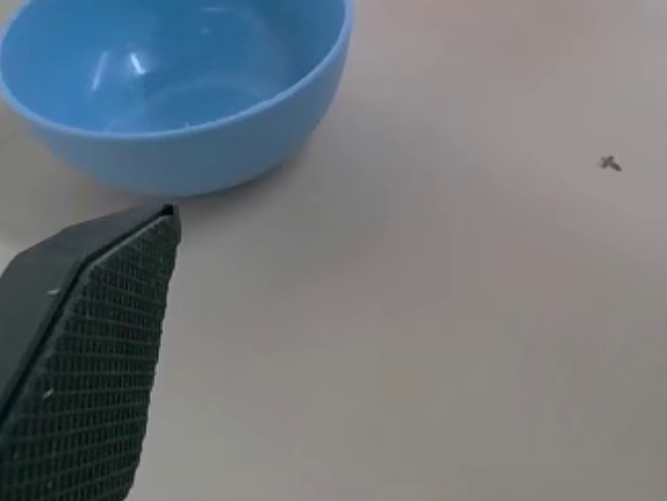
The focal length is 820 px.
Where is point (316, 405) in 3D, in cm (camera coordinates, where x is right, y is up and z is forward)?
(-0.4, -4.4, 24.2)

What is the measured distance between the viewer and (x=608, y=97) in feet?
1.050

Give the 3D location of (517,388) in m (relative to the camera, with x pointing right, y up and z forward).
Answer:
(0.053, -0.039, 0.238)

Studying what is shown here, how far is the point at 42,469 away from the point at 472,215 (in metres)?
0.230

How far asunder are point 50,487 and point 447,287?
8.04 inches

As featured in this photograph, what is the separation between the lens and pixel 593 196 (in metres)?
0.285

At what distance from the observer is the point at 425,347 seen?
0.251 meters

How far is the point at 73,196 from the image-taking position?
0.314 metres

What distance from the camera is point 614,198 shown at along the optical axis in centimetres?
28.5

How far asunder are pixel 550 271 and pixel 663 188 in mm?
58

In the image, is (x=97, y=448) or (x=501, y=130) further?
(x=501, y=130)

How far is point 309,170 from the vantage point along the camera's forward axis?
0.307 meters

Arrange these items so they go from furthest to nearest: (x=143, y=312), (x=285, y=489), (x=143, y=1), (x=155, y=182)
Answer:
(x=143, y=1)
(x=155, y=182)
(x=285, y=489)
(x=143, y=312)

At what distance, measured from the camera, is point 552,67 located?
33.7 cm

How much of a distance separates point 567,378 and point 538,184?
8.2cm

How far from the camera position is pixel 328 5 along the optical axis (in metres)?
0.304

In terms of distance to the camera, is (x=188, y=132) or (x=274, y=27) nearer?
(x=188, y=132)

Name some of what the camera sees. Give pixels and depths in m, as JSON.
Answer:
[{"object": "small round sky-blue plastic bowl", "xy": [173, 60], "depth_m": 0.343}]
